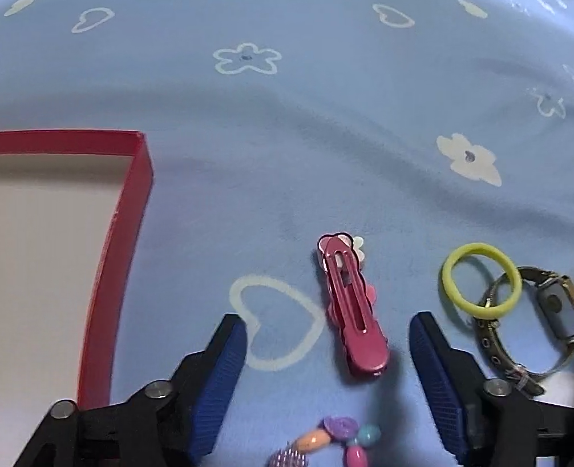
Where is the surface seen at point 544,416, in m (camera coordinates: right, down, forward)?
(0.060, 0.045, 0.059)

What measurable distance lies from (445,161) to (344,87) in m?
0.068

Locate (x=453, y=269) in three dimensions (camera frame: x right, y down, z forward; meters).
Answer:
(0.069, 0.016, 0.136)

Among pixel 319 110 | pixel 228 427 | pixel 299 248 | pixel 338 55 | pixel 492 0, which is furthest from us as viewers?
pixel 492 0

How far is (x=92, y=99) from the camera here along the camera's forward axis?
0.532ft

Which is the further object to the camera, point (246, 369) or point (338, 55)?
point (338, 55)

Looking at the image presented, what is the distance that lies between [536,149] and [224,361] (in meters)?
0.215

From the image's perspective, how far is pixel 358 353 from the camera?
113mm

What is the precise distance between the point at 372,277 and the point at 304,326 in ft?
0.107

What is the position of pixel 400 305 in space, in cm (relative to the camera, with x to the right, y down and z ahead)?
(4.3, 2.8, 12.8)

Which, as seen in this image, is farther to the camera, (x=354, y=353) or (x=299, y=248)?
(x=299, y=248)

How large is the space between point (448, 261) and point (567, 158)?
0.146m

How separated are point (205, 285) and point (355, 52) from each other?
0.539 feet

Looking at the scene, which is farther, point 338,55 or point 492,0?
point 492,0

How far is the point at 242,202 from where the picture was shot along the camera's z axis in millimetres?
142

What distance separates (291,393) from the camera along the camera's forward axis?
0.362 feet

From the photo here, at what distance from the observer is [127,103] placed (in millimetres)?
162

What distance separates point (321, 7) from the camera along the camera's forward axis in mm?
219

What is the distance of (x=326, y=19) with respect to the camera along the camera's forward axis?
0.695 feet

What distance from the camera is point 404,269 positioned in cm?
13.5

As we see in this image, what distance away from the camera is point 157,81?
170 millimetres

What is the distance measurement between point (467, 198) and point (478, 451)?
12.5cm

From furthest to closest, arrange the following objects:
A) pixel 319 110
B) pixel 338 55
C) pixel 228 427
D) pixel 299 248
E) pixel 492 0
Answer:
pixel 492 0 → pixel 338 55 → pixel 319 110 → pixel 299 248 → pixel 228 427
